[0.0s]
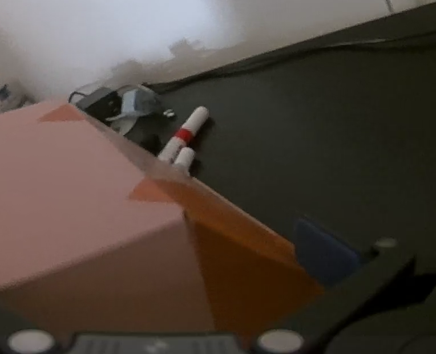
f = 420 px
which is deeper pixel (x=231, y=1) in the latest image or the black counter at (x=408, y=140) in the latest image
pixel (x=231, y=1) in the latest image
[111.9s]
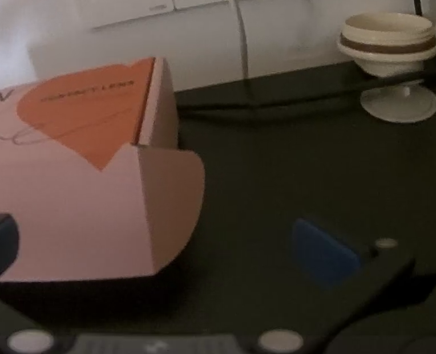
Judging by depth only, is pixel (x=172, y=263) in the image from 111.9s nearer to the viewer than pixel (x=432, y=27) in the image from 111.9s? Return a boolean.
true
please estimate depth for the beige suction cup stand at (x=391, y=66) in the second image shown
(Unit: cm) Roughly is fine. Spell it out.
twenty-nine centimetres
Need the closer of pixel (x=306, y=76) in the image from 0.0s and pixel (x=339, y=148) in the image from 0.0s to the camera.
pixel (x=339, y=148) in the image from 0.0s
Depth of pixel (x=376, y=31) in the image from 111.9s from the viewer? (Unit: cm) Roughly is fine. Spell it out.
twenty-nine centimetres
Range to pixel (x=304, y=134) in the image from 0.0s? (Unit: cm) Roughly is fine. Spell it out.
thirty-seven centimetres
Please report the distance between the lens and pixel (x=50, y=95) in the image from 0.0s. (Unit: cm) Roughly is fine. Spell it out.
seventy-four centimetres
